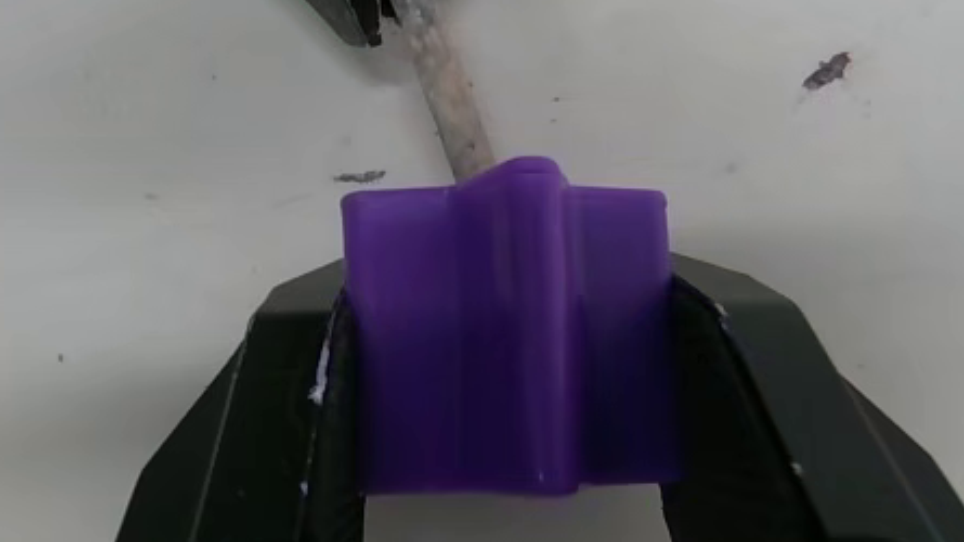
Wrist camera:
depth from camera for the purple block
(in cm) Just the number.
7.5
How wide does the purple block measure (cm)? Just the number.
2.9
